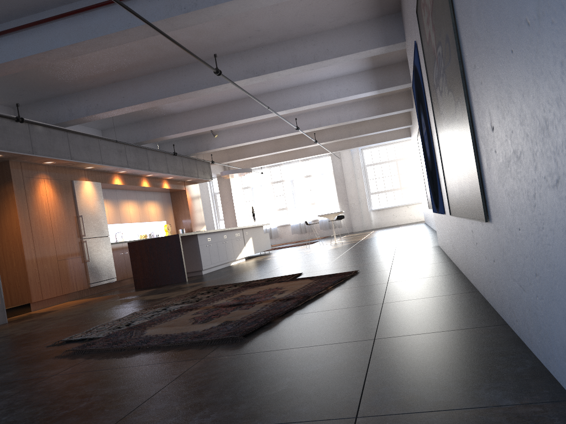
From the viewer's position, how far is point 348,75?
11223mm

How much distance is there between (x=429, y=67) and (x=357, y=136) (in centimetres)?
1251

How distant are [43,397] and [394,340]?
2052 mm

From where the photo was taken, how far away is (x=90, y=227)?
34.4 ft

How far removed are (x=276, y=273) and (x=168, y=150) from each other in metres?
8.54

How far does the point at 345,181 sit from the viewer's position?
22.6 metres

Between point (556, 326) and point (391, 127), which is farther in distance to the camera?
point (391, 127)

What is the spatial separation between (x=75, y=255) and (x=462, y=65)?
9.20m

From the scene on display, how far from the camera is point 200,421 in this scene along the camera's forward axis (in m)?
2.04

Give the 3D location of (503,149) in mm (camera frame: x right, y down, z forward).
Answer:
(862, -317, 2110)

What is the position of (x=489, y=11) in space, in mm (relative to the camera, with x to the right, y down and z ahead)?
(741, -844, 1957)

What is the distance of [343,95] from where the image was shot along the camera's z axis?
1126 centimetres

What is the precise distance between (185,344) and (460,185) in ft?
7.87

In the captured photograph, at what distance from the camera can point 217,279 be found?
29.4ft

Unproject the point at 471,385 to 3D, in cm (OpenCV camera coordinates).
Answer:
(67, 65, 195)

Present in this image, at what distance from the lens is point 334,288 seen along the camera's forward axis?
531 cm

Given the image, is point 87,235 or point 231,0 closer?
point 231,0

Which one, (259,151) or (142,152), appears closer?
(142,152)

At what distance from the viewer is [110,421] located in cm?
222

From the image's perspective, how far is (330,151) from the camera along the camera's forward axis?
19.0 metres

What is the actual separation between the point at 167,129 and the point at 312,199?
11.7 m

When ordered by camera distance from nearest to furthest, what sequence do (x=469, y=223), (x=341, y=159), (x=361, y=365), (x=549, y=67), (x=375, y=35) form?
1. (x=549, y=67)
2. (x=361, y=365)
3. (x=469, y=223)
4. (x=375, y=35)
5. (x=341, y=159)

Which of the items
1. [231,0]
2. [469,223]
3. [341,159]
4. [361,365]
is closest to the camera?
[361,365]
